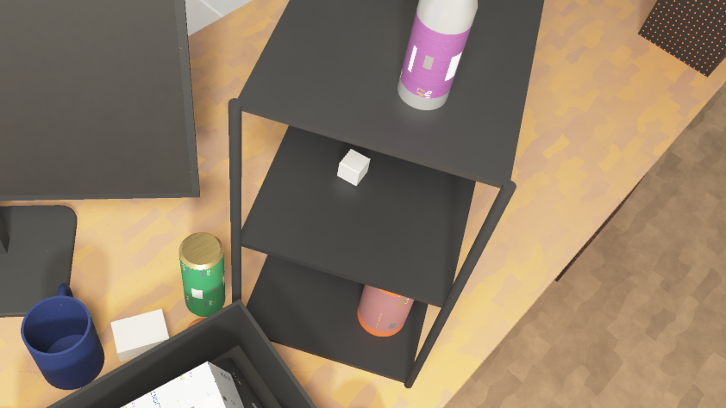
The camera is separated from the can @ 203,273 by 86.7 cm.
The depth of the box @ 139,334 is 91.0 cm.
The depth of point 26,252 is 97.3 cm.
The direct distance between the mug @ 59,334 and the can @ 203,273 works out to 20.9 cm.
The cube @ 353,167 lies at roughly 82.5 cm from the camera.
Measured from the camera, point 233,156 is 65.1 cm away.
